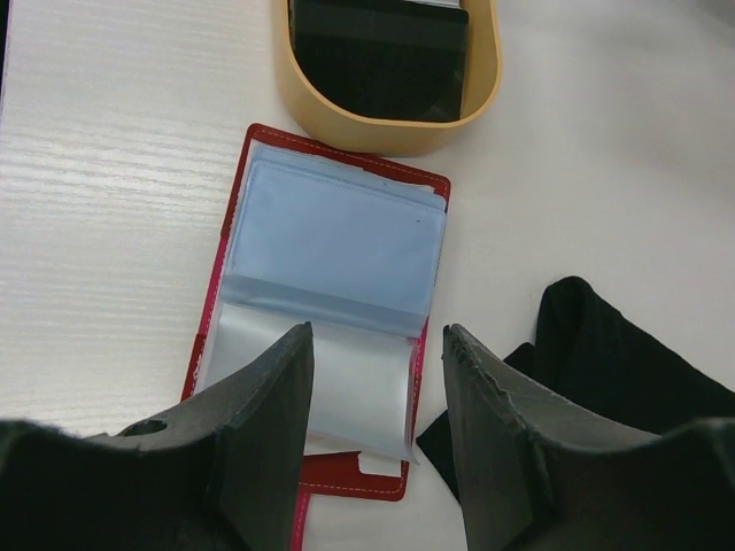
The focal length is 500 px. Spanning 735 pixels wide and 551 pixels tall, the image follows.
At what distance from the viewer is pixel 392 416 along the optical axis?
22.7cm

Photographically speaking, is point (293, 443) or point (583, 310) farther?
point (583, 310)

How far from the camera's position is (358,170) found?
238 mm

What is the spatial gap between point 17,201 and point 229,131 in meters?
0.09

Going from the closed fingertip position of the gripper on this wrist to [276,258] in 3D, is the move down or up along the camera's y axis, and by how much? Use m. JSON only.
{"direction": "up", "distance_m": 0.025}

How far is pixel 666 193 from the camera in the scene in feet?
1.00

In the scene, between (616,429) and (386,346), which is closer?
(616,429)

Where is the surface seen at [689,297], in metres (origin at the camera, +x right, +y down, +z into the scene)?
(0.199, 0.014, 0.298)

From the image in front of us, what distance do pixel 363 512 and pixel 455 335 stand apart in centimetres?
13.5

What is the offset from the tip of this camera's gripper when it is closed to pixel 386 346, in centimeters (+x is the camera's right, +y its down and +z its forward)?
(0.6, 1.6, 8.4)

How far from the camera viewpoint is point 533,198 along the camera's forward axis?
276 mm

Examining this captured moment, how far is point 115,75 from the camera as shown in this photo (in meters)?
0.22

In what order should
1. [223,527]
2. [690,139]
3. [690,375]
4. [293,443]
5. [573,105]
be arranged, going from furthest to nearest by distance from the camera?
[690,139], [573,105], [690,375], [293,443], [223,527]

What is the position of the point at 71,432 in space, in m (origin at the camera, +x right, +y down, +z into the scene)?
(-0.117, 0.062, 0.199)

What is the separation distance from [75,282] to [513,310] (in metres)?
0.21

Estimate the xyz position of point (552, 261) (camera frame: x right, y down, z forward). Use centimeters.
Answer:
(10.4, -0.8, 27.4)

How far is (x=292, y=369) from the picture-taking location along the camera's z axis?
10.8 centimetres

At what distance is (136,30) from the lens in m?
0.23

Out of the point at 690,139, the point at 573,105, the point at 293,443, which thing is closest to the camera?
the point at 293,443

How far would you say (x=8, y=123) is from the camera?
8.22 inches

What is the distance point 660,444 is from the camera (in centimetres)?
3.8

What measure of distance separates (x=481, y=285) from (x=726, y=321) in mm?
174

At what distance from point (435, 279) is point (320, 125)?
9.0 cm

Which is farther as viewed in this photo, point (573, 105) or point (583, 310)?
point (573, 105)

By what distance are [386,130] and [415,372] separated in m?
0.11

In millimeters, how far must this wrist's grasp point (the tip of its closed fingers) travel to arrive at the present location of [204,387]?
91

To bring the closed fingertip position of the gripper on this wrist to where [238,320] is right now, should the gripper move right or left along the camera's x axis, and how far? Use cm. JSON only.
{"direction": "left", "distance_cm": 5.8}
